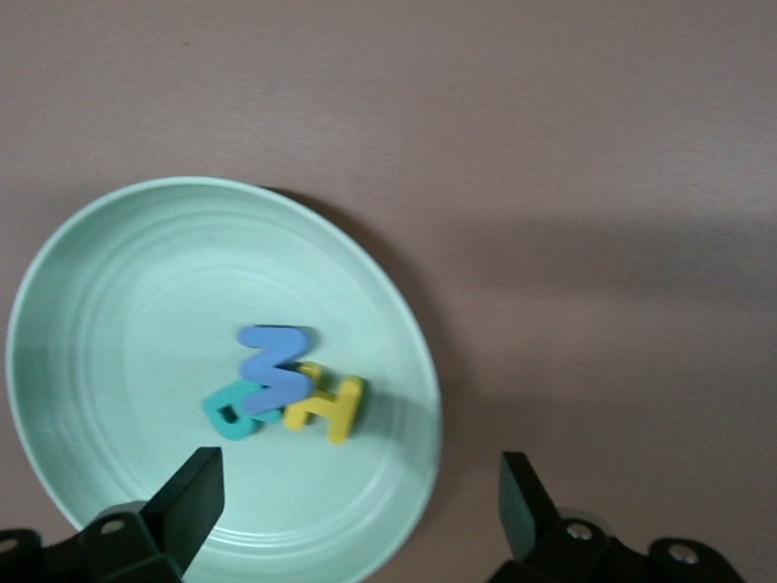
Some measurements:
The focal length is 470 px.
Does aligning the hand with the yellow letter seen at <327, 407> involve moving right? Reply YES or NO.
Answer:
NO
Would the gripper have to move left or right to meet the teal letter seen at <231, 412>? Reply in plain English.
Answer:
To bring the tool in line with the teal letter seen at <231, 412>, nudge it left.
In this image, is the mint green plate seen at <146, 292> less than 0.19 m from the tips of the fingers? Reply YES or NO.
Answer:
YES
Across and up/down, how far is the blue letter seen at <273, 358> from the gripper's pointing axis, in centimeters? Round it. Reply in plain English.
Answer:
To center the blue letter seen at <273, 358> on the tool axis, the gripper moves 4 cm left and 3 cm up.
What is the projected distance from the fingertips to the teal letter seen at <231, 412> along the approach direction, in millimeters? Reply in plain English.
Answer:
The forward offset of the teal letter seen at <231, 412> from the gripper's fingertips along the gripper's pointing direction is 58 mm.
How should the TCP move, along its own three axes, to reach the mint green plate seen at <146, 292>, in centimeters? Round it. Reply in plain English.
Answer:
In the end effector's frame, the offset from the fingertips to the mint green plate seen at <146, 292> is 11 cm left, 6 cm up and 6 cm forward.
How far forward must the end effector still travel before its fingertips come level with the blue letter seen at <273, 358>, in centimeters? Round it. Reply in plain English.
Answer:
The axial distance from the jaws to the blue letter seen at <273, 358> is 4 cm.
